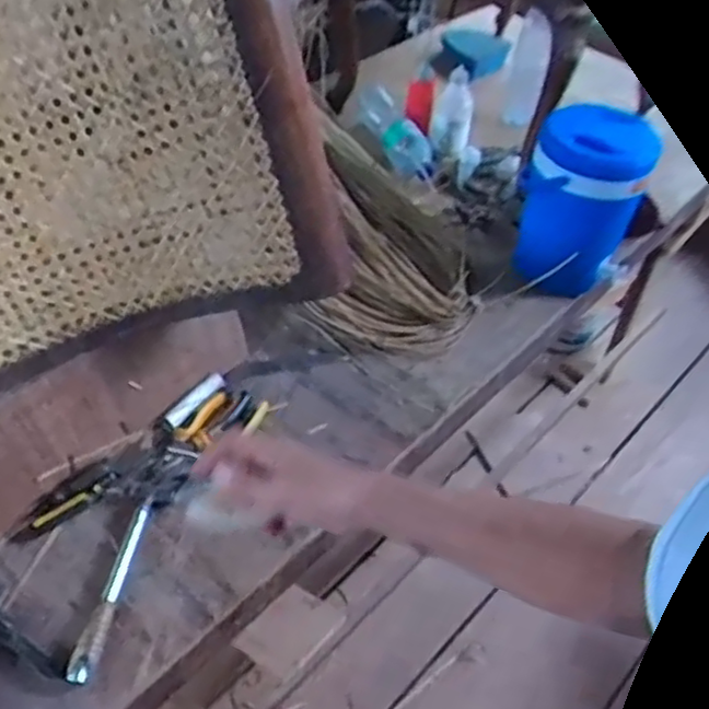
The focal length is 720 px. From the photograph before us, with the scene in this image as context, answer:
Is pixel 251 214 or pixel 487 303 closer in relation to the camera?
pixel 251 214

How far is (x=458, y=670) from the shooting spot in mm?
1417

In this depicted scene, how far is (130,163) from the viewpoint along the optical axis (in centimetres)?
72.1

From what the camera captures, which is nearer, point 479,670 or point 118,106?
point 118,106

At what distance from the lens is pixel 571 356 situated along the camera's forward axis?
1.892m

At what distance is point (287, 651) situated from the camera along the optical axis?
1.315 meters

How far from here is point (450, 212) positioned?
1248 millimetres

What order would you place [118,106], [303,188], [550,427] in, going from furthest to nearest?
1. [550,427]
2. [303,188]
3. [118,106]

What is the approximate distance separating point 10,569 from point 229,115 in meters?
0.552

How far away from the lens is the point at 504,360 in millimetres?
1104

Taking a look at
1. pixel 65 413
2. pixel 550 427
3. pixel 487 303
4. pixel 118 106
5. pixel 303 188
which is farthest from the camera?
pixel 550 427

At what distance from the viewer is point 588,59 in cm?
133.5

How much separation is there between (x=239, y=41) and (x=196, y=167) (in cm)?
13.1

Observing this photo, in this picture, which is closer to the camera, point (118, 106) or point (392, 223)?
point (118, 106)

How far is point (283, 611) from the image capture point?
1324 millimetres

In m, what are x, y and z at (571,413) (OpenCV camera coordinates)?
(0.533, 0.144, 1.773)

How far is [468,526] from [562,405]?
1264 millimetres

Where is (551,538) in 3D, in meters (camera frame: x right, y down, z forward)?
(0.150, 0.140, 0.548)

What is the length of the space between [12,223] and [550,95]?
110.8 cm

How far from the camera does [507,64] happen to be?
5.540ft

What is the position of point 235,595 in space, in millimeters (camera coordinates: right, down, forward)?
(-132, 268, 802)

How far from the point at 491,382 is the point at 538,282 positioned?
0.180 m

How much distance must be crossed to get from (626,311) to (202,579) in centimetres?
143.1
